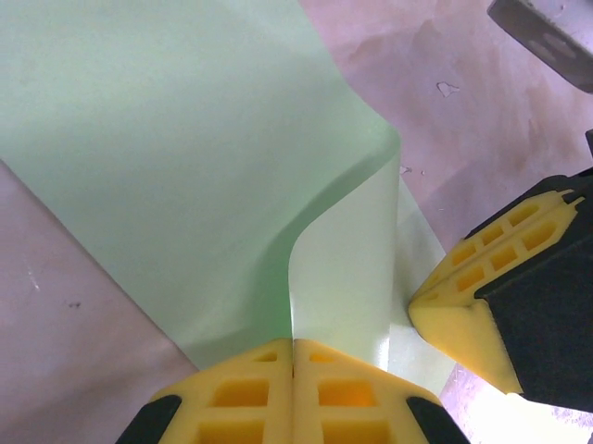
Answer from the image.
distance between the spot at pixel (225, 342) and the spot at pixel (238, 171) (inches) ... 2
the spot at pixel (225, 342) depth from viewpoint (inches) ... 4
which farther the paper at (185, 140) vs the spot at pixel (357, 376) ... paper at (185, 140)
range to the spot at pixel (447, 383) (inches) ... 6
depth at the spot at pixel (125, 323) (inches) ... 3
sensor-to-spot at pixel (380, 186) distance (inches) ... 5
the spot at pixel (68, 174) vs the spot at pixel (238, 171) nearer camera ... spot at pixel (68, 174)
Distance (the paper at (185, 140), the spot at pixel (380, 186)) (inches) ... 3
